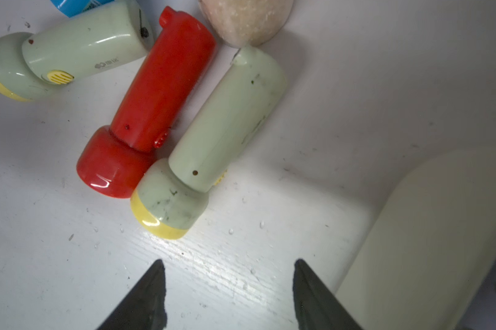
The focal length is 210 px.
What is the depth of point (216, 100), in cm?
12.3
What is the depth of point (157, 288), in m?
0.085
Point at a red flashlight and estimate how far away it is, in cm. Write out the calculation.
Position in the image: (118, 157)
Endpoints: (98, 191), (196, 19)
Span in the image = √((196 − 98)² + (191 − 19)²) = 198 px
Physical span ≈ 12.0 cm
Depth = focal length × physical span / span in the image = 210 × 12.0 / 198 = 12.7 cm
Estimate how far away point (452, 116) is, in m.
0.125
